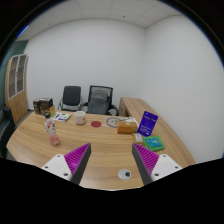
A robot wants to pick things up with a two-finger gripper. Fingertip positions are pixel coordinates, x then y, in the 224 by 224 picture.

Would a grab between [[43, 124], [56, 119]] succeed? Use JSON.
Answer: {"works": false, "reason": "misses"}

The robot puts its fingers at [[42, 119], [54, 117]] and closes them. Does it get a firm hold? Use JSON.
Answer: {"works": true}

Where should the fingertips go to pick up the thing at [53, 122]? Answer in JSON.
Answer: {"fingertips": [[42, 119], [54, 118]]}

